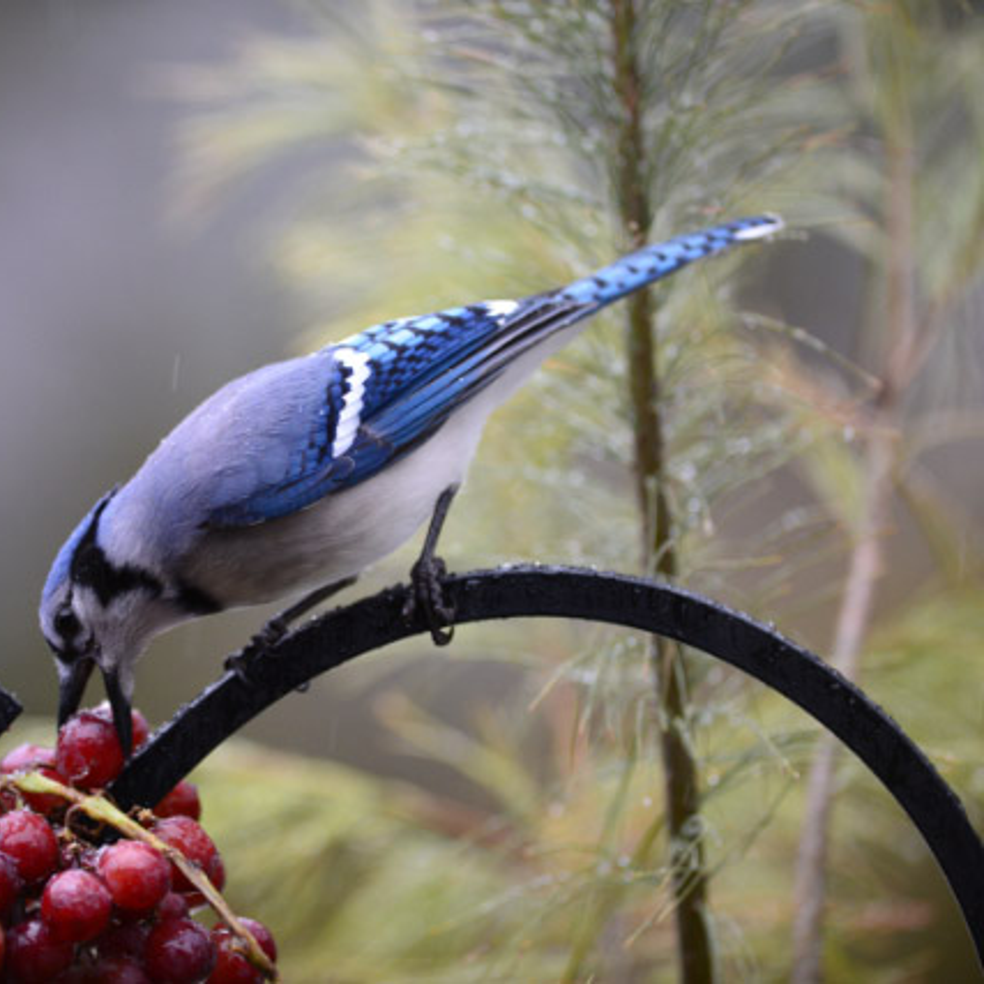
the bird distance from lens: 66 centimeters.
the bird width: 10 centimeters.
